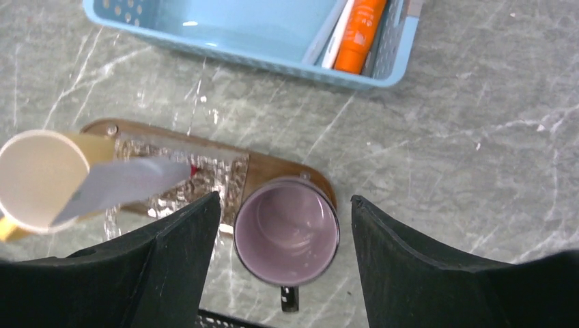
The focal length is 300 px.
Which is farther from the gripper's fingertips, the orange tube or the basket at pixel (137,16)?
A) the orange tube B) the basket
B

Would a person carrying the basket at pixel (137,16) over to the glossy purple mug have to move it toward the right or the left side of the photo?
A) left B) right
B

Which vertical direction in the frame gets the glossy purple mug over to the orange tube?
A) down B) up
B

